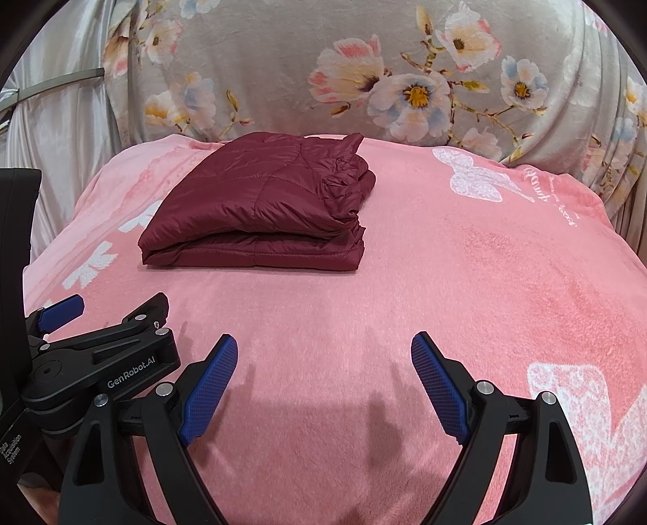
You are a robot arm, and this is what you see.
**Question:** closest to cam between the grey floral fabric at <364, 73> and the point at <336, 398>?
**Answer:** The point at <336, 398>

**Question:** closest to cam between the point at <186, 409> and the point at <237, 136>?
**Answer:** The point at <186, 409>

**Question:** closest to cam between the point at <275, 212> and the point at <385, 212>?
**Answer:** The point at <275, 212>

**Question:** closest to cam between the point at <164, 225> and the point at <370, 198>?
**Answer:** The point at <164, 225>

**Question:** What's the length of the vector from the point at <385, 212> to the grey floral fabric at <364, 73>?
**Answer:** 394 millimetres

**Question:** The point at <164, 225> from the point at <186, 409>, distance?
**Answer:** 213 millimetres

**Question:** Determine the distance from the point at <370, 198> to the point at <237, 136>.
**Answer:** 493 millimetres

